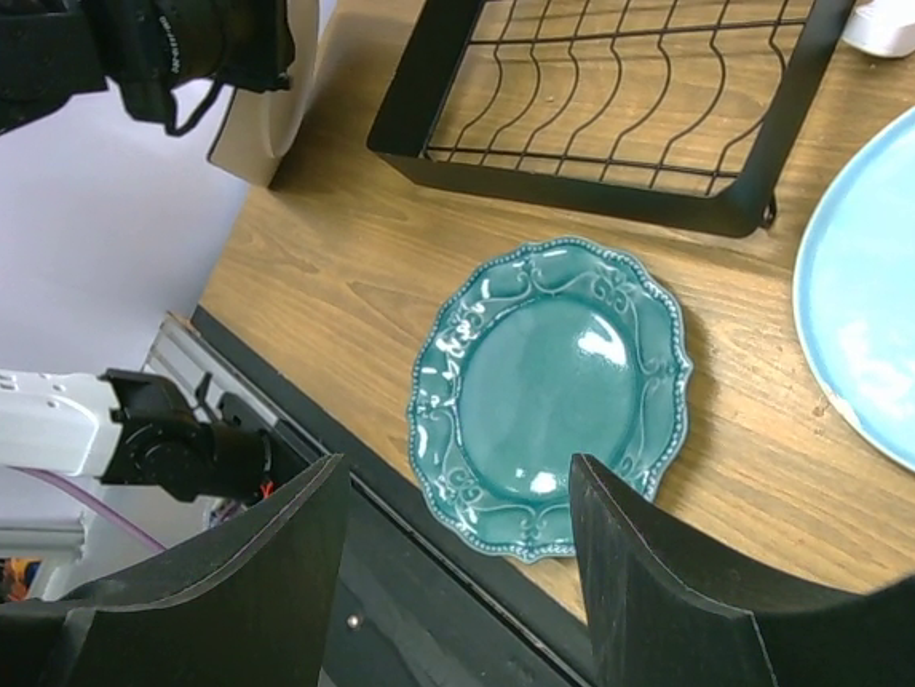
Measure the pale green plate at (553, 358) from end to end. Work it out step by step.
Physical size ≈ 19.7 cm
Edge pixels: (539, 556), (557, 240)
Size in pixels = √((557 − 539)² + (556 − 240)²) = 317 px
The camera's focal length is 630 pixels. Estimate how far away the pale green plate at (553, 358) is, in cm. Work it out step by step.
Depth = focal length × physical size ÷ size in pixels = 630 × 19.7 ÷ 317 = 39.2 cm
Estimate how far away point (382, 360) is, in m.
0.511
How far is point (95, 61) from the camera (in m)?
0.311
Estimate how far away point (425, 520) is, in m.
0.452
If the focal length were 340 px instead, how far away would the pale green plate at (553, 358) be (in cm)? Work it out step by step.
Depth = focal length × physical size ÷ size in pixels = 340 × 19.7 ÷ 317 = 21.1 cm
